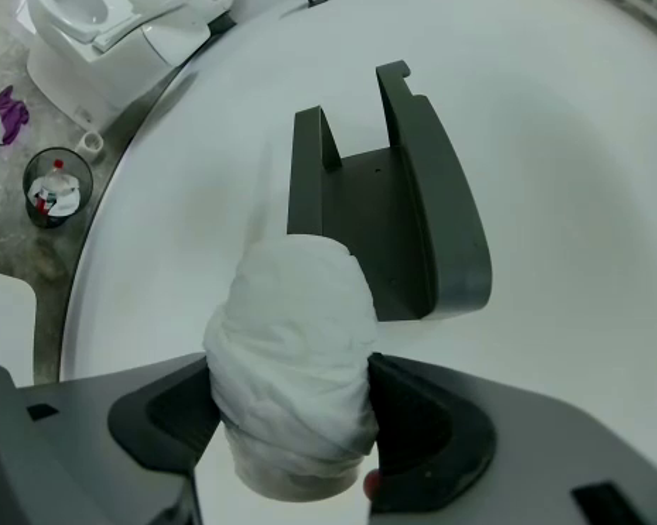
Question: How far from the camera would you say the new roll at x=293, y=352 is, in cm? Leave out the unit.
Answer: 6.8

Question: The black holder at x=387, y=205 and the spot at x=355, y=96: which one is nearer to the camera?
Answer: black holder at x=387, y=205

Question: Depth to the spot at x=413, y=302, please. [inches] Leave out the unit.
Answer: 6.6

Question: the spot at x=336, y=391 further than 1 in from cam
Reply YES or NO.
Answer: YES

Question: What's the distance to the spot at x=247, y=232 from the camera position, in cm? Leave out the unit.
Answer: 24.6

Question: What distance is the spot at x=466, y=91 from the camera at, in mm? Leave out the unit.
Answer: 190

